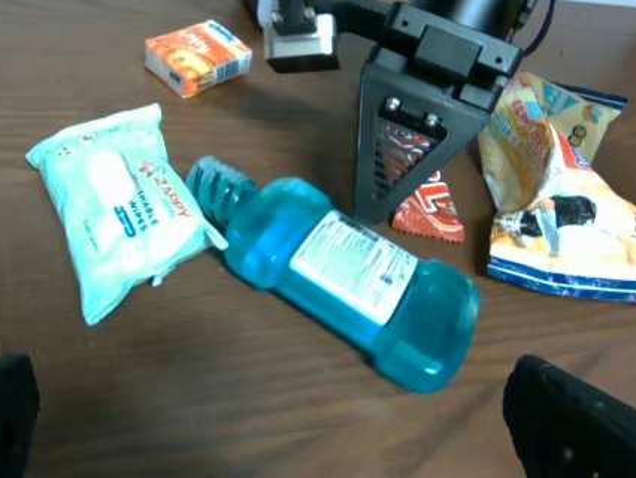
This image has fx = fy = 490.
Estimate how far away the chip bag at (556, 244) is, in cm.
32.2
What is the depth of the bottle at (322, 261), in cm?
26.6
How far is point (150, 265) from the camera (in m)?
0.244
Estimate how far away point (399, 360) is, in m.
0.237
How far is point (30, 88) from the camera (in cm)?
35.5
